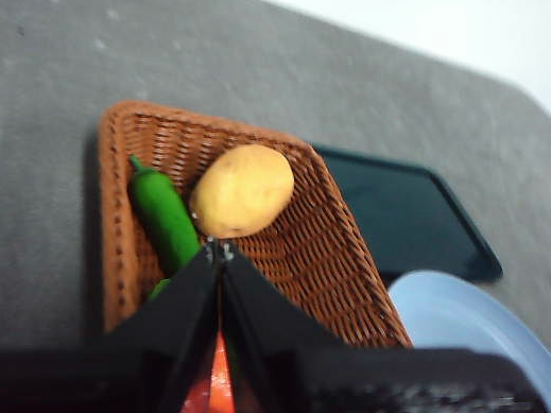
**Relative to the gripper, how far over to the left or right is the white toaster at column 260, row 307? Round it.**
I can't answer that: there isn't a white toaster in the photo.

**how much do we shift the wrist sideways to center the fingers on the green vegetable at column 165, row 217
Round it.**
Looks like 0.04 meters to the left.

